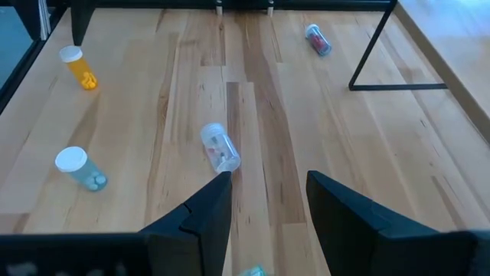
Sweeping left in the camera image, does the gripper travel away from or toward the white-capped blue bottle at [73, 163]? Return JSON. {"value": "toward"}
Were the small orange medicine bottle at [70, 53] dragged directly away from the gripper, would it drift left or right in this view? Return JSON. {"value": "left"}
Which thirds line could the white-capped blue bottle at [73, 163] reach without crossing the centre of the frame: left or right? Return JSON. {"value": "left"}
